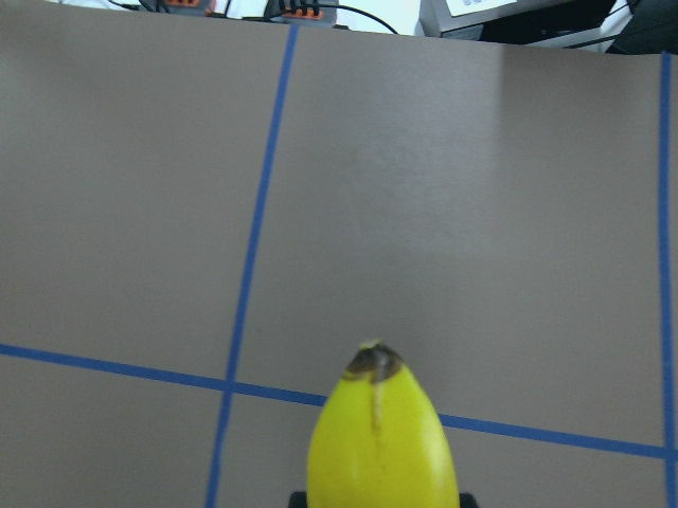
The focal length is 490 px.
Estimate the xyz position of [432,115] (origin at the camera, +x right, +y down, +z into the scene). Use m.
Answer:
(0.099, -0.144, 0.515)

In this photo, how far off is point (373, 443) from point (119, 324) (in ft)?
1.35

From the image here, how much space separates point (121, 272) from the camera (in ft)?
1.58

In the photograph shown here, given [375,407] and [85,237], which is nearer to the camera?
[375,407]

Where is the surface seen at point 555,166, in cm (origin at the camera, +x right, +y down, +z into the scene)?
(22.2, -8.8, 50.0)

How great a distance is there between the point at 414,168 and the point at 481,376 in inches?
8.43

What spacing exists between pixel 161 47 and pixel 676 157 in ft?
1.82

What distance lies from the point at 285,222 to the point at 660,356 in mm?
379

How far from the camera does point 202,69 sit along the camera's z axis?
531 mm

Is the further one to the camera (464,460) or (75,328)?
(75,328)

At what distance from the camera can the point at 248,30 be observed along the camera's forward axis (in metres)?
0.54

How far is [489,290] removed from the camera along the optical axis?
1.552 ft

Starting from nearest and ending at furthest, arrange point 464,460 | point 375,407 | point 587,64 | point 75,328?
1. point 375,407
2. point 464,460
3. point 75,328
4. point 587,64

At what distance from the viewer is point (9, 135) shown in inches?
20.38

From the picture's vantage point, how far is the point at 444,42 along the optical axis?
53.4 centimetres

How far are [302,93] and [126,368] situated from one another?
32.9cm

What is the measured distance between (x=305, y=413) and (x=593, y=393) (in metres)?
0.27

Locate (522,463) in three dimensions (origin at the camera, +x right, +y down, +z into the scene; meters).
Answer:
(0.165, 0.190, 0.438)

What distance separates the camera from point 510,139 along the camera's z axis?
0.51 metres

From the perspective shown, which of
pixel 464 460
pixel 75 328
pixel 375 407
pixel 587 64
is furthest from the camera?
pixel 587 64

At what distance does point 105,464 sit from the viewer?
1.455ft

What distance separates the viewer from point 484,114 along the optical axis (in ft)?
1.69
